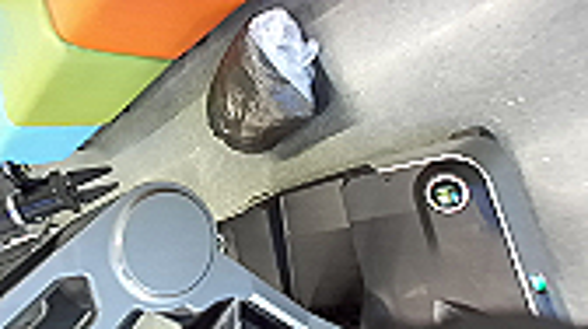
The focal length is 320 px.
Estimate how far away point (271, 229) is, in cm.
68.8
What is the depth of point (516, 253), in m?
0.404
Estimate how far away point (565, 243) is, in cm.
59.5
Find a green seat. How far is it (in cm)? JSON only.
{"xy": [71, 85], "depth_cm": 100.2}
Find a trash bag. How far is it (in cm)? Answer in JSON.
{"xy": [260, 106], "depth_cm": 76.0}
